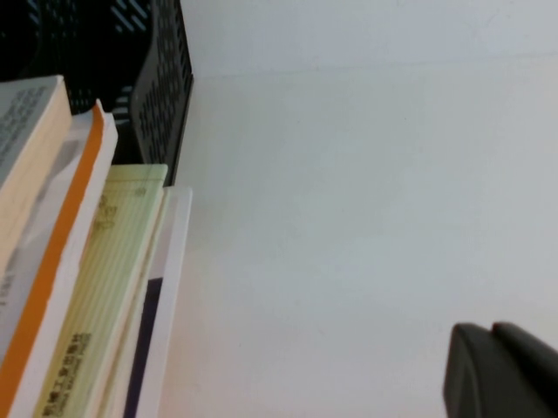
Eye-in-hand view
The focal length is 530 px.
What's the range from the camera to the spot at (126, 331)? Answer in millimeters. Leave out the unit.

233

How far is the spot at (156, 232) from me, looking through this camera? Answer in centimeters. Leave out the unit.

28.3

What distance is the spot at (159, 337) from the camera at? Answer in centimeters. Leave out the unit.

25.9

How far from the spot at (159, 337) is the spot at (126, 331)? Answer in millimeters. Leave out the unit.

29

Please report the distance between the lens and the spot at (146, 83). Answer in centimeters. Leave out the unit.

36.0

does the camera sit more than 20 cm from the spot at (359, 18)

yes

